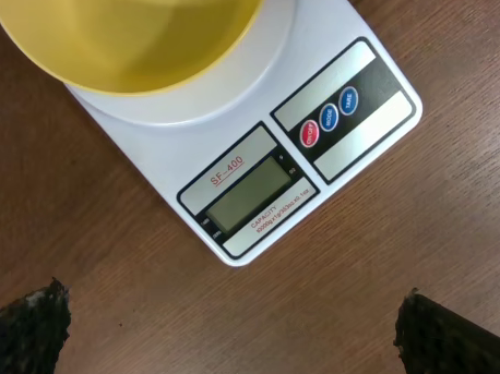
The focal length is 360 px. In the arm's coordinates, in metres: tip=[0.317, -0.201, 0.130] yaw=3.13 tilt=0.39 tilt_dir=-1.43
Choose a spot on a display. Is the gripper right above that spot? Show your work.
Display: at (263, 182)
Where the gripper would land: (249, 226)
Offset right in the image ≈ 0.008 m
Offset up in the image ≈ 0.026 m
Image right, in the arm's axes = (cos(yaw), sin(yaw)) = (cos(3.13), sin(3.13)) = (-1.000, 0.012)
Image up, in the arm's axes = (-sin(yaw), cos(yaw)) = (-0.012, -1.000)
Move = offset right * image right + offset up * image up = 0.008 * (-1.000, 0.012) + 0.026 * (-0.012, -1.000) = (-0.008, -0.026) m
Target = tip + move = (0.317, -0.201) + (-0.008, -0.026) = (0.309, -0.227) m
Distance to move = sqrt((-0.008)^2 + (-0.026)^2) = 0.027 m
Lined up (within 0.02 m)? 0.027 >= 0.02, so no
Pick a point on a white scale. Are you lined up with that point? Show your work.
White scale: at (246, 142)
Where the gripper would land: (249, 226)
Offset right in the image ≈ -0.003 m
Offset up in the image ≈ 0.050 m
Image right, in the arm's axes = (cos(yaw), sin(yaw)) = (cos(3.13), sin(3.13)) = (-1.000, 0.012)
Image up, in the arm's axes = (-sin(yaw), cos(yaw)) = (-0.012, -1.000)
Move = offset right * image right + offset up * image up = -0.003 * (-1.000, 0.012) + 0.050 * (-0.012, -1.000) = (0.002, -0.050) m
Target = tip + move = (0.317, -0.201) + (0.002, -0.050) = (0.319, -0.251) m
Distance to move = sqrt(0.002^2 + (-0.050)^2) = 0.050 m
Lined up (within 0.02 m)? 0.050 >= 0.02, so no
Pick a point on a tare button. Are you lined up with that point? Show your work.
Tare button: at (329, 112)
Where the gripper would land: (249, 226)
Offset right in the image ≈ 0.045 m
Offset up in the image ≈ 0.067 m
Image right, in the arm's axes = (cos(yaw), sin(yaw)) = (cos(3.13), sin(3.13)) = (-1.000, 0.012)
Image up, in the arm's axes = (-sin(yaw), cos(yaw)) = (-0.012, -1.000)
Move = offset right * image right + offset up * image up = 0.045 * (-1.000, 0.012) + 0.067 * (-0.012, -1.000) = (-0.046, -0.066) m
Target = tip + move = (0.317, -0.201) + (-0.046, -0.066) = (0.271, -0.267) m
Distance to move = sqrt((-0.046)^2 + (-0.066)^2) = 0.080 m
Lined up (within 0.02 m)? 0.080 >= 0.02, so no
